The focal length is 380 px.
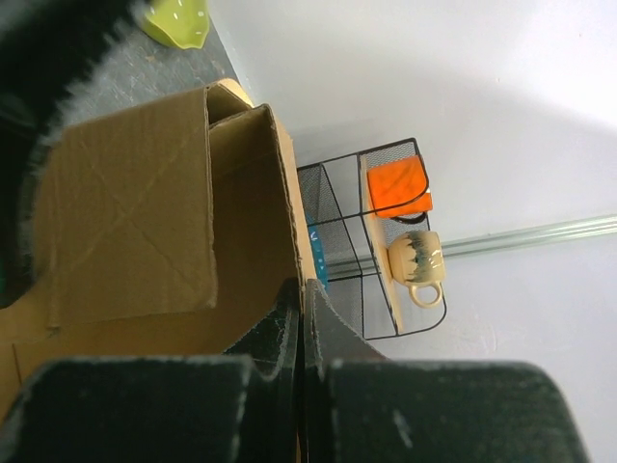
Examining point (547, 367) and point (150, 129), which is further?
point (547, 367)

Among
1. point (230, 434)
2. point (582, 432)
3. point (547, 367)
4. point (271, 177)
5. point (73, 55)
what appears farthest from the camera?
point (547, 367)

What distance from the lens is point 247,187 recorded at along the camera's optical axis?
147 millimetres

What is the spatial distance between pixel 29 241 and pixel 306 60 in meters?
0.58

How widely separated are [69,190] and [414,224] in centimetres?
58.4

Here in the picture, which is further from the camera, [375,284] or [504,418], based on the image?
[375,284]

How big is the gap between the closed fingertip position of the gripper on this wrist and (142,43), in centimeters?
34.4

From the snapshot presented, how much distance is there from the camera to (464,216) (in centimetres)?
78.0

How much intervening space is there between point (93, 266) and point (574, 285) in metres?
0.82

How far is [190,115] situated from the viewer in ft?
0.35

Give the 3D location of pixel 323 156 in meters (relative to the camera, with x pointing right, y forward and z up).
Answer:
(0.032, 0.716, 0.144)

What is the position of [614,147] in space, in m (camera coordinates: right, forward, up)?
(0.531, 0.643, 0.147)

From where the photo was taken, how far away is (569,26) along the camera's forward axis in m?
0.53

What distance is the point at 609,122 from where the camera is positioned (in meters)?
0.62

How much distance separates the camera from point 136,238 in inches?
4.15

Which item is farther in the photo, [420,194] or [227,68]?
[227,68]

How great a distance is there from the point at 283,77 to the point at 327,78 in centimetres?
7.1

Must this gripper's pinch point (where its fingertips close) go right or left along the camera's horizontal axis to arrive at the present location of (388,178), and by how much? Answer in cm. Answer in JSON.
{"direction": "right", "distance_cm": 12.4}

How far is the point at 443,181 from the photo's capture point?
72.8 cm

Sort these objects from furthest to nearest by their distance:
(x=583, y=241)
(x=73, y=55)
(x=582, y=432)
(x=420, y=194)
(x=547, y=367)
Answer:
(x=583, y=241)
(x=547, y=367)
(x=582, y=432)
(x=420, y=194)
(x=73, y=55)

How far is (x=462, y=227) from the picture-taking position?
0.80 m

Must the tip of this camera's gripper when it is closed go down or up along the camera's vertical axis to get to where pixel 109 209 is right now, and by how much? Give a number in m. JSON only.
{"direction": "up", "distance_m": 0.027}

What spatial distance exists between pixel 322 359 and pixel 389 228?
64.0cm

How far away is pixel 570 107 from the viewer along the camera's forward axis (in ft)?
1.99

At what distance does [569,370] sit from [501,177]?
0.35 meters

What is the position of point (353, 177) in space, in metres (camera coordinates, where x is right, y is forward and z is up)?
(0.083, 0.671, 0.099)

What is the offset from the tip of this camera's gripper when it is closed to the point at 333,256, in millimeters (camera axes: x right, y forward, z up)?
(64, 738, -34)
